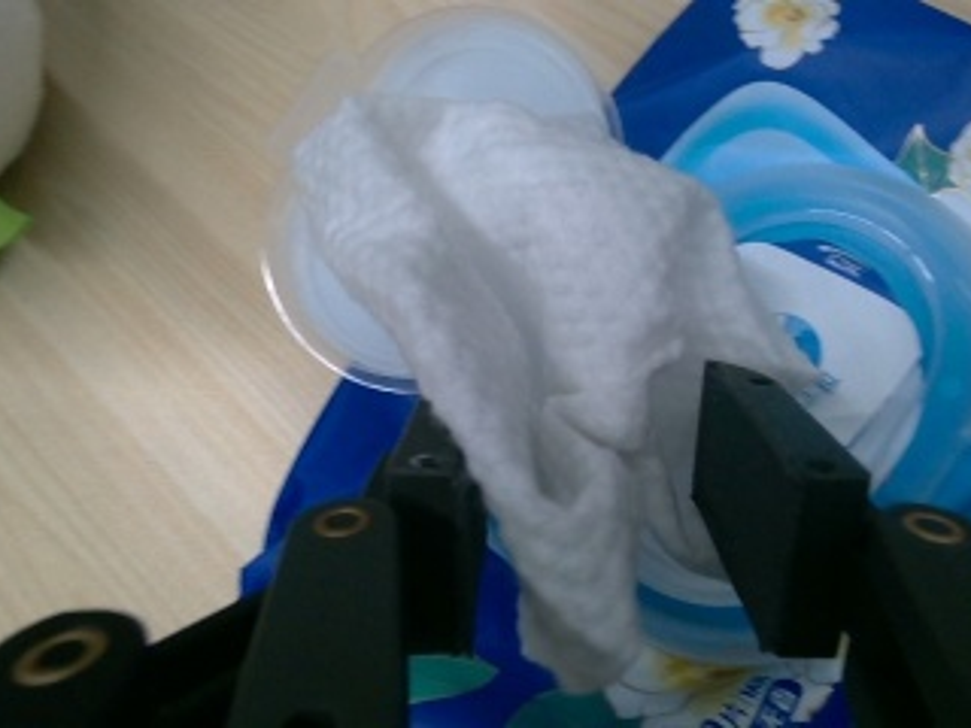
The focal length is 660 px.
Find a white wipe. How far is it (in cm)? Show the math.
Location: (523, 304)
Endpoints: (435, 413), (735, 260)
Apparent size = √((735 - 435)² + (413 - 260)²) = 337 px
Actual size ≈ 4.7 cm
Depth = focal length · actual size / apparent size = 660 · 4.7 / 337 = 9.2 cm
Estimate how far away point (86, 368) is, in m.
0.194
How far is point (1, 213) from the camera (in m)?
0.187
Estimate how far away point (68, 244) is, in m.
0.206
